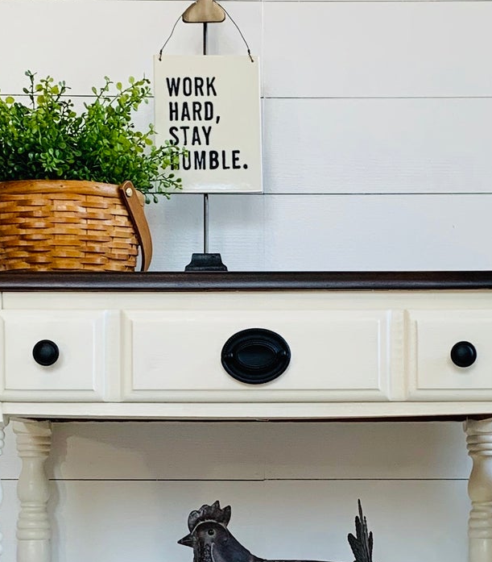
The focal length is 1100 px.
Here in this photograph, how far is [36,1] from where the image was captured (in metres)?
1.77

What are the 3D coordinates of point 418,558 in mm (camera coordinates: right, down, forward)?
(258, 417, 1614)

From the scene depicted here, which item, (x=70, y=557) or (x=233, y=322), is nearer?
(x=233, y=322)

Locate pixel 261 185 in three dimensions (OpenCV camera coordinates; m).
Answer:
(0.02, -0.14, 1.66)

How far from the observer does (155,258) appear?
1.71 meters

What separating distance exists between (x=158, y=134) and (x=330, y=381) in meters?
0.57

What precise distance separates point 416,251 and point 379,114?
22 cm

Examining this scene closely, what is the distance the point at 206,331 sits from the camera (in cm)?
129

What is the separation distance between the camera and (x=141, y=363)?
1.29 m

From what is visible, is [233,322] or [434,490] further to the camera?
[434,490]

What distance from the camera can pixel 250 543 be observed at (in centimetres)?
163

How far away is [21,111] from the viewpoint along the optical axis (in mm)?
1451

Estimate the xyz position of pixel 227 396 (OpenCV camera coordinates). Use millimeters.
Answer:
(-21, 134, 1281)

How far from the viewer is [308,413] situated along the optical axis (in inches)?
50.3

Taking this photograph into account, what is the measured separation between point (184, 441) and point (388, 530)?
1.10ft

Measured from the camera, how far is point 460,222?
1.67 m

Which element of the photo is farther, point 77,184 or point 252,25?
point 252,25

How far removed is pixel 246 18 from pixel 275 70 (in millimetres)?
90

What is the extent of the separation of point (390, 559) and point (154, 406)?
0.53m

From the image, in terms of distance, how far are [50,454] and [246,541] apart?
0.32 m

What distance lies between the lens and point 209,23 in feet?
5.62
